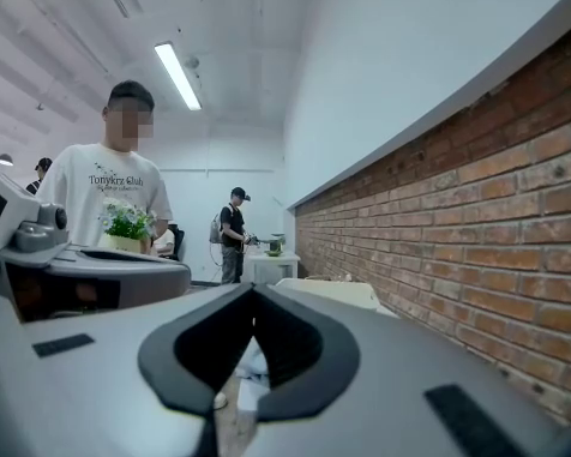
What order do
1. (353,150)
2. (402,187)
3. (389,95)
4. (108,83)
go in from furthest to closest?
(108,83) > (353,150) > (402,187) > (389,95)

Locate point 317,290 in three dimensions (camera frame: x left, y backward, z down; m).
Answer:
(-0.136, -0.766, 0.263)

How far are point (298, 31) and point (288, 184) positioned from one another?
2.04 meters

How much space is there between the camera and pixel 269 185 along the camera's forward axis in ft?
10.27

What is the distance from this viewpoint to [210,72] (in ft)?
5.89

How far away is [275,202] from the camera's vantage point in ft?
10.35

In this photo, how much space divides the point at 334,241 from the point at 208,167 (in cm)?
259.2

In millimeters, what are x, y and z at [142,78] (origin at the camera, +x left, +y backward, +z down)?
(2146, -1644, -2239)

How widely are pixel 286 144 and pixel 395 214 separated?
250.7 cm

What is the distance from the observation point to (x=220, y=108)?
268.2cm

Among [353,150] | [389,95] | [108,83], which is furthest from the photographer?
[108,83]

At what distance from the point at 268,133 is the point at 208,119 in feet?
4.03

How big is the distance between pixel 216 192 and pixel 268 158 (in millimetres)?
1119

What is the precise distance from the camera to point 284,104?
2614 millimetres

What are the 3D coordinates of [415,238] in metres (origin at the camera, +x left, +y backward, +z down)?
(-0.513, -0.660, 0.051)

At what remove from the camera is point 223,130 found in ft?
9.65

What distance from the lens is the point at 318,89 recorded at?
3.838 feet

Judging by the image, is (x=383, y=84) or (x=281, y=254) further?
(x=281, y=254)

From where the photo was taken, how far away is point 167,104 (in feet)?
7.98

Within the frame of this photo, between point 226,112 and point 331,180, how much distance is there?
9.294 feet

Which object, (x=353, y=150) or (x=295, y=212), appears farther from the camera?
(x=295, y=212)

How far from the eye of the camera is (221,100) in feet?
8.05

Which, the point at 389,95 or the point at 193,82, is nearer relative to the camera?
the point at 389,95
